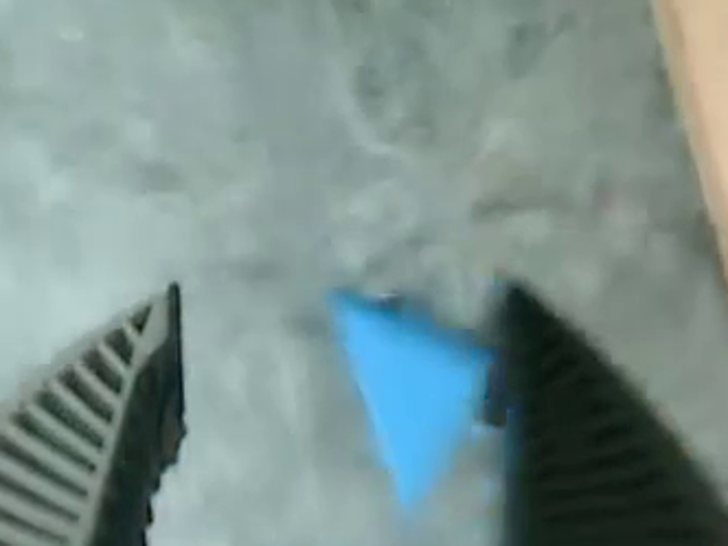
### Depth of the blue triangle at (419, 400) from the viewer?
Estimated at 0.181 m.

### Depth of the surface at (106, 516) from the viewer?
Estimated at 0.091 m.

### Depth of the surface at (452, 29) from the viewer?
Estimated at 0.156 m.

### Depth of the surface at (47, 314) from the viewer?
Estimated at 0.173 m.

